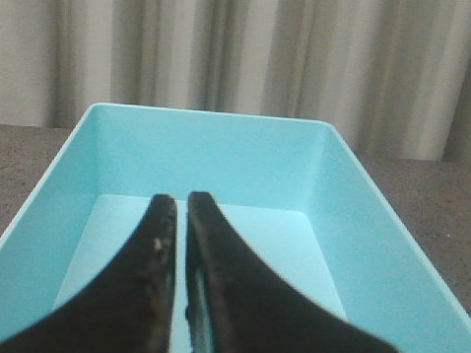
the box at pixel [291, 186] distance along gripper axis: 34.2cm
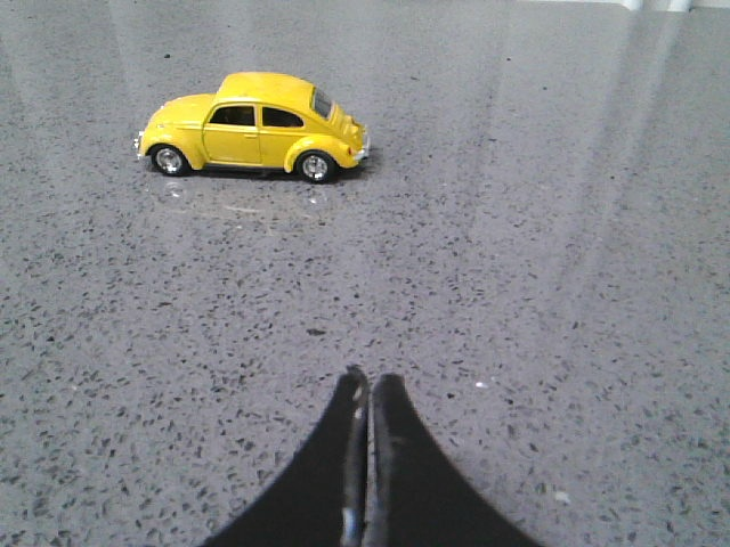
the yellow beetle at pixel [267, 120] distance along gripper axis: 16.5cm
